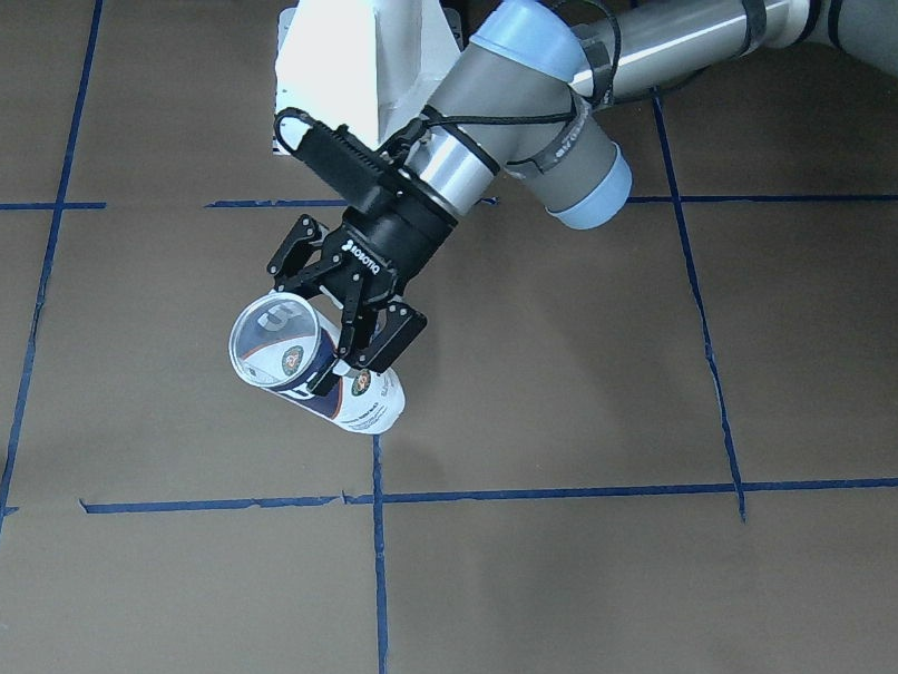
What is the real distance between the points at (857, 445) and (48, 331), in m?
0.94
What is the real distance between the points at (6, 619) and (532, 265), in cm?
70.5
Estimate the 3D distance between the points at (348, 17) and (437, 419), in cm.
49.4
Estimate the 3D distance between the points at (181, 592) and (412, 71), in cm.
72.6
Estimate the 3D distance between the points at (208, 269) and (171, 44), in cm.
38.5
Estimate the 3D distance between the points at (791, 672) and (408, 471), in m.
0.44
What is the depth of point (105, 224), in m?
0.96
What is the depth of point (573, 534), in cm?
82.8
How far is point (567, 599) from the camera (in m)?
0.80
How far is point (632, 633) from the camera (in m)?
0.79
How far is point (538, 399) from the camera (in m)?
0.89
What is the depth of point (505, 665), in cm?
77.1
